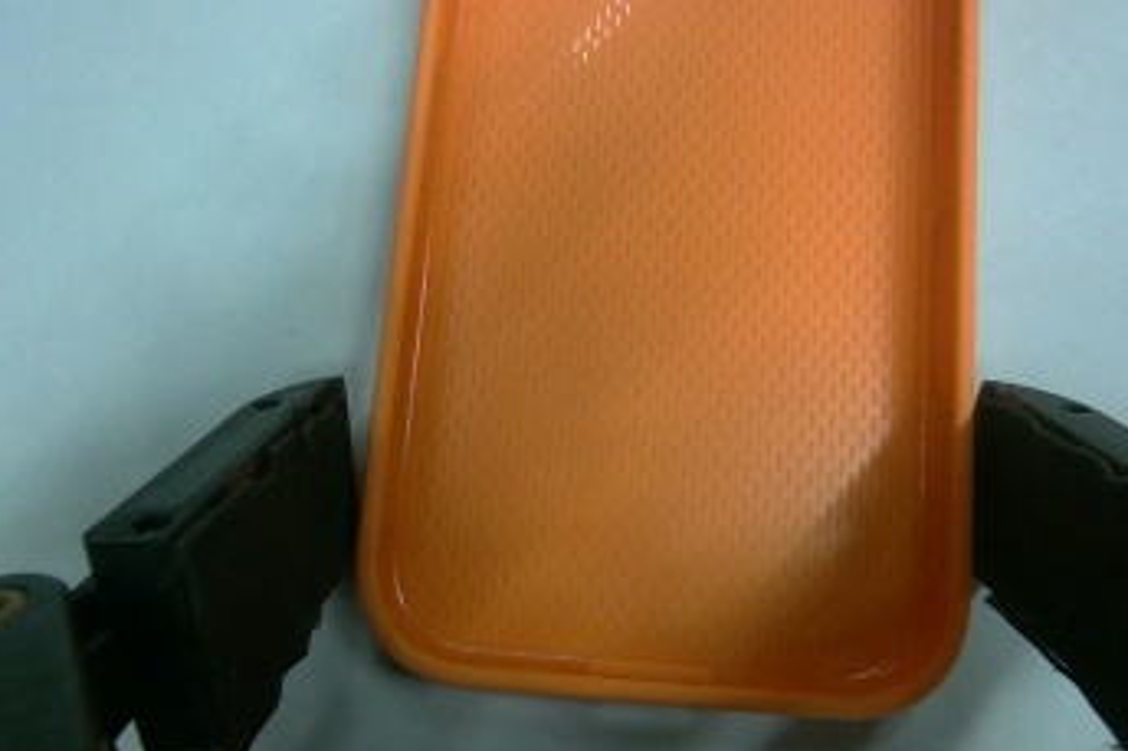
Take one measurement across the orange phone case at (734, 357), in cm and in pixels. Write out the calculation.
Physical size: about 7.1 cm
Edges: (382, 352), (972, 361)
Size in the image = sqrt((972 - 382)^2 + (361 - 352)^2) = 590 px
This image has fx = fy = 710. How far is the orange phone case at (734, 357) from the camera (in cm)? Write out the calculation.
Distance from the camera = focal length * physical size / size in the image = 710 * 7.1 / 590 = 8.5 cm
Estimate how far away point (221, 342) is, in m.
0.101
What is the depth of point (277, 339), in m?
0.101
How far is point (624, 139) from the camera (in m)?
0.093
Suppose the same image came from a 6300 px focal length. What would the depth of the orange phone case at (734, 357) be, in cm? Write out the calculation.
Distance from the camera = focal length * physical size / size in the image = 6300 * 7.1 / 590 = 75.8 cm
